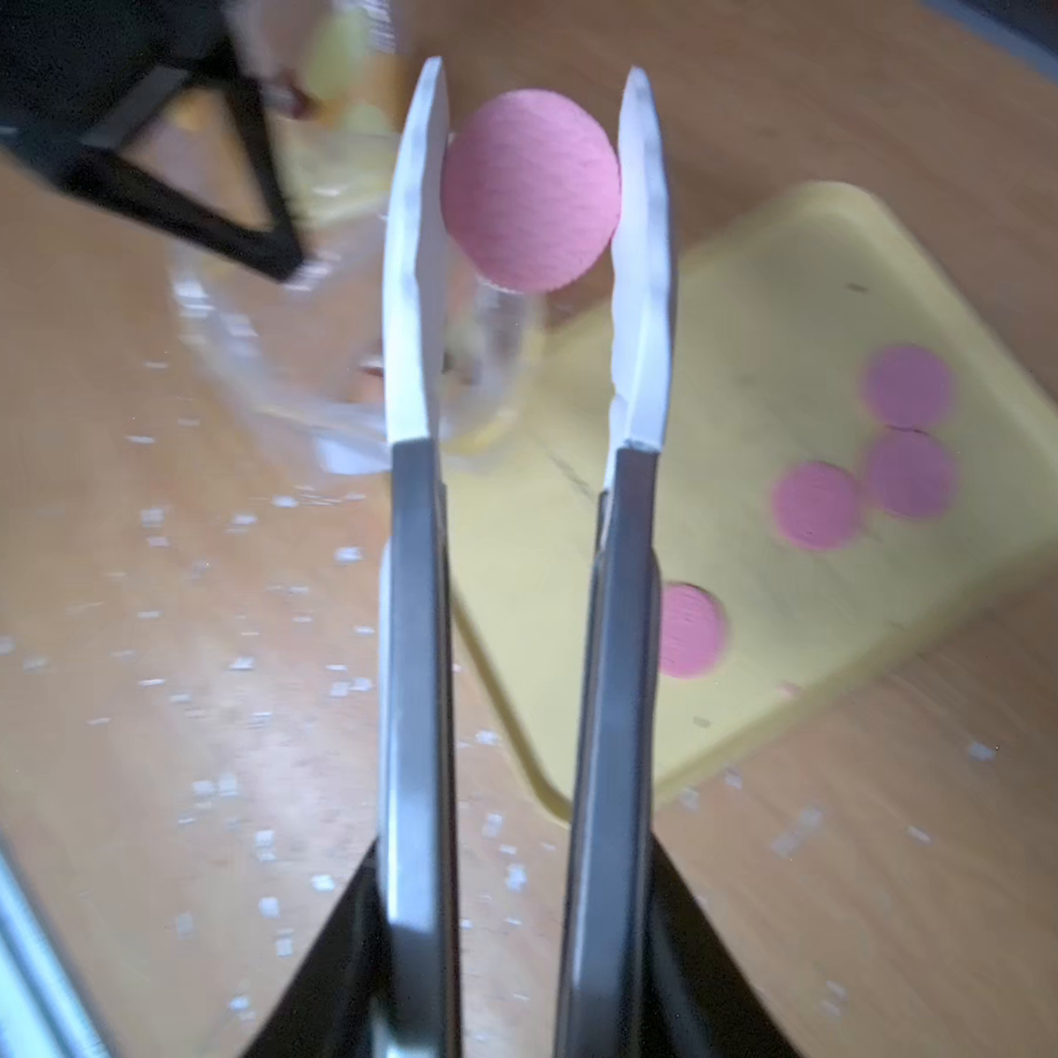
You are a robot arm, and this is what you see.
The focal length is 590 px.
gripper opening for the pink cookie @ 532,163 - 3.2 cm
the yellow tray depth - 32.8 cm
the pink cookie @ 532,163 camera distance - 10.7 cm
